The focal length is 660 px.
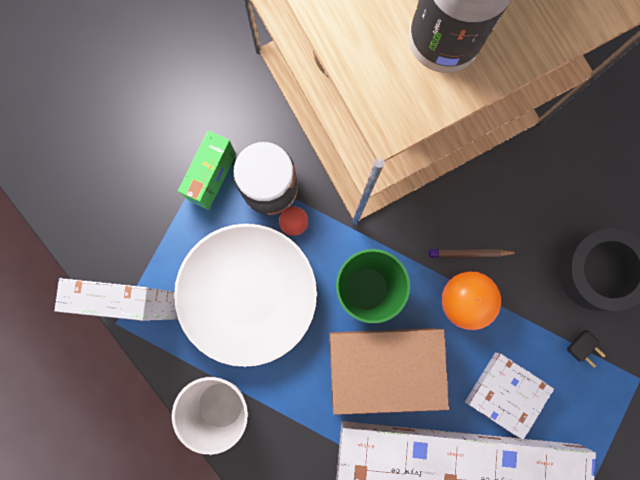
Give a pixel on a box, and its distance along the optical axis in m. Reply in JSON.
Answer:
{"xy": [388, 371], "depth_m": 0.821}

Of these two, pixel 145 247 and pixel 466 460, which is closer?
pixel 466 460

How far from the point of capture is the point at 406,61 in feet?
1.84

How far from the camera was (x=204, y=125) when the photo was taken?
93.8 centimetres

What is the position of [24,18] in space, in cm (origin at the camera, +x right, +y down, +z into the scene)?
(-42.5, -31.9, 95.5)

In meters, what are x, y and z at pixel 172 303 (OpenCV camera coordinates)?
(-0.192, 0.083, 0.864)

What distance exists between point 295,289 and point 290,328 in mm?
53

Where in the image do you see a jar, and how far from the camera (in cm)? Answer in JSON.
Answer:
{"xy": [266, 178], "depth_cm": 81.4}

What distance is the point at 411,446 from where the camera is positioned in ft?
2.75

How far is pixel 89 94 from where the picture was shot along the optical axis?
943mm

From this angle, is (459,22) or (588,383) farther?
(588,383)

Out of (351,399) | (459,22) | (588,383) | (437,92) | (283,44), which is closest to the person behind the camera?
(459,22)

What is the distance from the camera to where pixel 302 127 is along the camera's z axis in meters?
0.93

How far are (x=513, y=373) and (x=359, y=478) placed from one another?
0.24 metres

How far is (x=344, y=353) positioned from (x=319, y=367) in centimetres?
9.0

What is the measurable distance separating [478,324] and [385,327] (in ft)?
0.42

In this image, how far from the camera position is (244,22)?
955 millimetres

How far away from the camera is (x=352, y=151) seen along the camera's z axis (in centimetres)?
73.9

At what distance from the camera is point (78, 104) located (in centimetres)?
94.1
